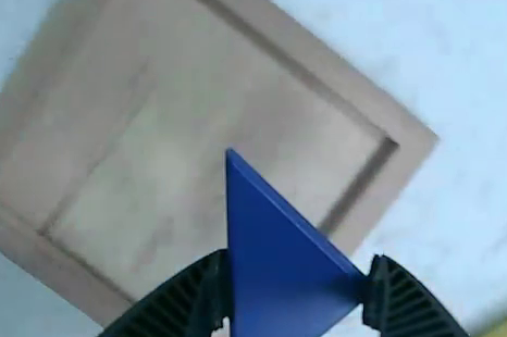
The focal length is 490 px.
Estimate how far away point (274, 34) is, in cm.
15.9
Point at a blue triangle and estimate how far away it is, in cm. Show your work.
Position in the image: (296, 286)
Endpoints: (231, 277), (361, 274)
Size in pixels = sqrt((361 - 231)**2 + (277 - 274)**2) = 130 px
Actual size ~ 3.1 cm
Distance = focal length * actual size / size in pixels = 490 * 3.1 / 130 = 11.7 cm
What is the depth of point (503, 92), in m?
0.164
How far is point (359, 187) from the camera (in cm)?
16.8
